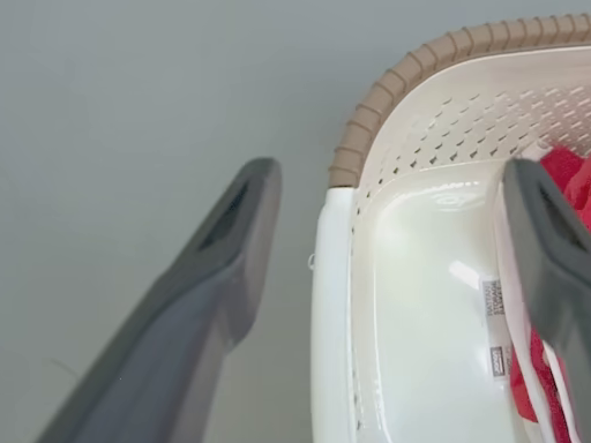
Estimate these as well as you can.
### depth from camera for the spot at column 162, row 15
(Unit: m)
0.326 metres

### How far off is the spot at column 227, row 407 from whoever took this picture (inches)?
12.1 inches

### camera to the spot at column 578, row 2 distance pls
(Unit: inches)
12.6 inches

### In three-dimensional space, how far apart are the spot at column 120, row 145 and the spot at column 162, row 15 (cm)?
7.9 centimetres

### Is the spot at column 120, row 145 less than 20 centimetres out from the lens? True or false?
false

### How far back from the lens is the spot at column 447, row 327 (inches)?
11.7 inches

